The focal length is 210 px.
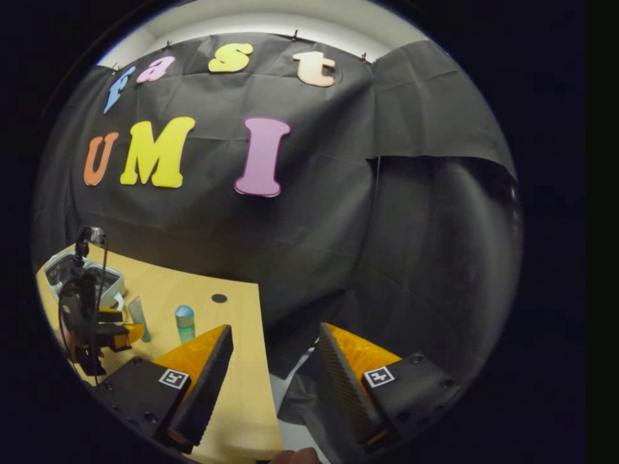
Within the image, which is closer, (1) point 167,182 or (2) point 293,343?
(1) point 167,182

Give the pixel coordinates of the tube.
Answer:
(139, 317)

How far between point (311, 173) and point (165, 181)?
56.5 cm

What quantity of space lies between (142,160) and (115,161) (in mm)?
140

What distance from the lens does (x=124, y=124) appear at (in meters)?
0.523

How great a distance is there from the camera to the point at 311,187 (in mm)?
779

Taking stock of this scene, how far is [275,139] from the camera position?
70.6cm

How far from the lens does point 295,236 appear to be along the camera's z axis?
2.633 feet

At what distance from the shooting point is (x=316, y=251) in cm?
82.9

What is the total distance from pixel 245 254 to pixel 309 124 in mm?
620

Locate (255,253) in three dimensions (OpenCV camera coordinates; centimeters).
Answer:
(-20.6, 9.1, 78.5)

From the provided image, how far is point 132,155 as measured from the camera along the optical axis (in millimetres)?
586

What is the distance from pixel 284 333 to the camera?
0.888m

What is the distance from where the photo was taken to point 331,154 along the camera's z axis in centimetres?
77.3

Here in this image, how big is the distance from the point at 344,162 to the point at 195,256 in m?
0.725

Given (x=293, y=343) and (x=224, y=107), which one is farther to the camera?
(x=293, y=343)

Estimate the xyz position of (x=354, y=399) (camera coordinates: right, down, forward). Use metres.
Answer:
(0.024, 0.079, 0.062)
